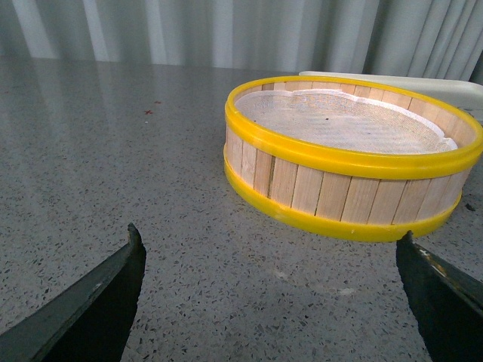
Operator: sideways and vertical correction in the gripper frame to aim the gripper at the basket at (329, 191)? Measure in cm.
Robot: right: 5.0, down: 3.5
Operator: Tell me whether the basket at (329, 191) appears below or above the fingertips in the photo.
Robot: above
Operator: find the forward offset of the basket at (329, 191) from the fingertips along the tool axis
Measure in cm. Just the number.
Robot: 9.5
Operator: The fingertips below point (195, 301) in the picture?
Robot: no
